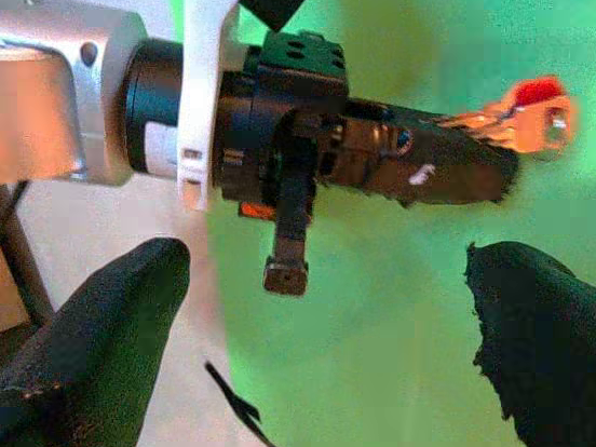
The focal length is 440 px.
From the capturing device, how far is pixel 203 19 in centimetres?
10.6

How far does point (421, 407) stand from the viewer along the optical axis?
242 mm

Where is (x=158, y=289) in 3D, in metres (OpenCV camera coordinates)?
(-0.026, 0.012, 0.082)

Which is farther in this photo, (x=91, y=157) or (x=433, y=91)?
(x=433, y=91)

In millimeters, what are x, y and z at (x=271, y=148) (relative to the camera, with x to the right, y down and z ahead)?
(-8, -22, 129)

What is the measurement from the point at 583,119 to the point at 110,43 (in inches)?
5.95

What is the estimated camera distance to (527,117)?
138mm

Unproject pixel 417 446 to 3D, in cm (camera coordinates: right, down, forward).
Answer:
(6.8, 12.8, 25.5)

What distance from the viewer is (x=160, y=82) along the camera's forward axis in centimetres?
12.8

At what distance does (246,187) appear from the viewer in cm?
13.5

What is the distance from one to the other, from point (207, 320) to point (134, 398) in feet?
0.952

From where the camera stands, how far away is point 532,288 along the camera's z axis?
0.079 meters

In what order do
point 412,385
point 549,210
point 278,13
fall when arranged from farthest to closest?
point 412,385
point 549,210
point 278,13

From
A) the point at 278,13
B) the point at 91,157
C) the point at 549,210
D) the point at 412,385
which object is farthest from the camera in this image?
the point at 412,385

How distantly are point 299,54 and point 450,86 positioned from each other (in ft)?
0.224

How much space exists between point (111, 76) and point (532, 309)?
12.1 centimetres

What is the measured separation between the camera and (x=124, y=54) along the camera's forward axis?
12.9 centimetres

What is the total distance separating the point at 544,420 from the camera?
2.88 inches

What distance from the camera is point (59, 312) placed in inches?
2.69

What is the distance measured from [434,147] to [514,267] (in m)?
0.061

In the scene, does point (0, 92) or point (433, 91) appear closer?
point (0, 92)

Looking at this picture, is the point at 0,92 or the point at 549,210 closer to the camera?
the point at 0,92

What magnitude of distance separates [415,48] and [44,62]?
0.425 ft
